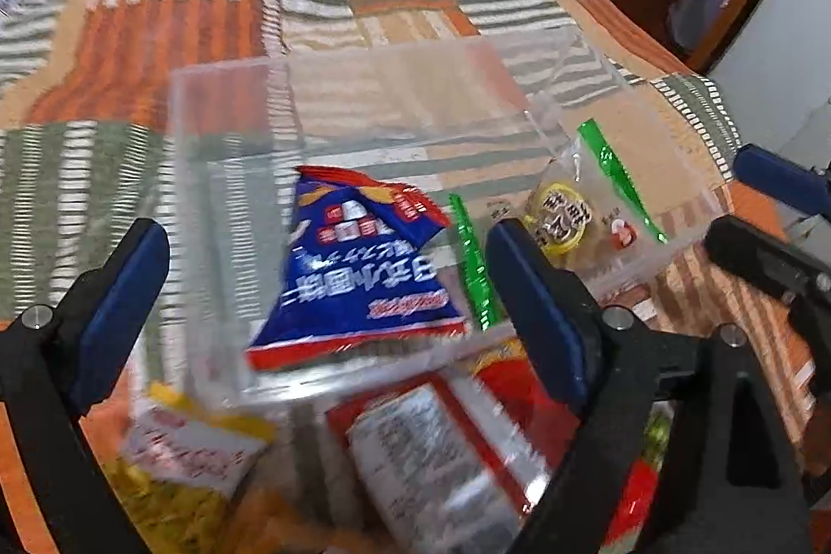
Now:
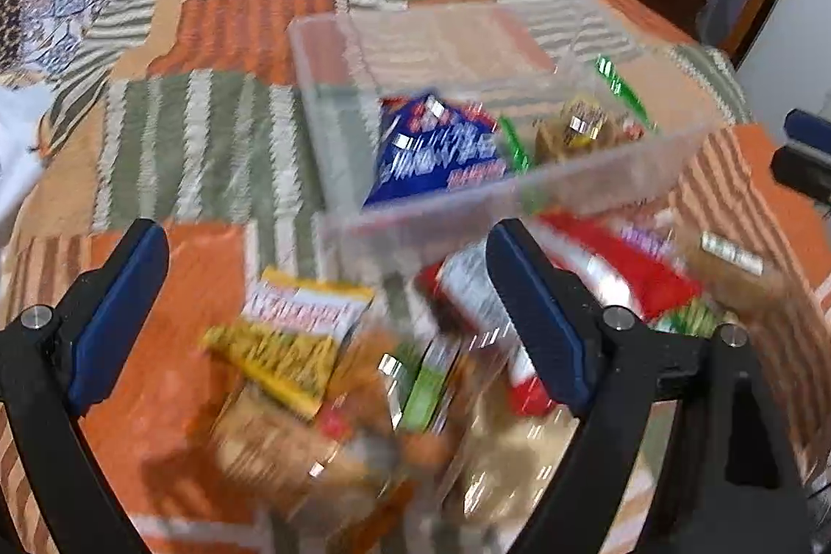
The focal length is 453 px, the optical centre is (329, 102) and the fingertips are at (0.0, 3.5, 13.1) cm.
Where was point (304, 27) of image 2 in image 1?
[192, 78]
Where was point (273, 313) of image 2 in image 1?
[154, 453]
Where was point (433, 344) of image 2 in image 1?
[325, 553]
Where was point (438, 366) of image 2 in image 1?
out of view
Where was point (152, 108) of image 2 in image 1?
[27, 169]
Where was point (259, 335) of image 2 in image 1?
[138, 481]
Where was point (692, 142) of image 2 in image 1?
[691, 241]
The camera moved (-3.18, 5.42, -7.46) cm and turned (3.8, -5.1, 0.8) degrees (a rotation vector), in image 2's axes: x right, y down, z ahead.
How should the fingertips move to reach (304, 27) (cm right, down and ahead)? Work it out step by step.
In image 1: (192, 78)
Lens distortion: small
Without the rotation = (192, 78) rotated by (-3.8, 5.1, -0.8) degrees = (235, 110)
Shift in y = 110 - 27 = 83 px
Pixels from centre = 110 - 102 = 8 px
Depth = (focal length × move down - pixels from centre × move ahead) / shift = (453 × 5.42 - 8 × (-7.46)) / 83 = (2455.26 - (-59.68)) / 83 = 2514.94 / 83 = 30.3 cm
Right of the camera = (x - centre x) × depth / focal length = (304 - 329) × 30.3 / 453 = -1.7 cm
Down from the camera = (y - centre y) × depth / focal length = (27 - 102) × 30.3 / 453 = -5.0 cm
Offset = (right, down, depth) - fingertips = (-1.7, -5.0, 30.3) - (0.0, 3.5, 13.1) = (-1.7, -8.5, 17.2) cm
If I closed now, would that point be between the fingertips? no
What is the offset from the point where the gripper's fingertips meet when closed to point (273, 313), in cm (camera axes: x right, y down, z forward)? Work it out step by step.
In image 1: (154, 453)
Lens distortion: too large to triangulate
Depth by eye ≈ 20.8 cm
Right of the camera ≈ -2.8 cm
Down from the camera ≈ 10.5 cm
Offset = (right, down, depth) - fingertips = (-2.8, 10.5, 20.8) - (0.0, 3.5, 13.1) = (-2.8, 7.0, 7.7) cm
If I closed now, would that point be between the fingertips? no
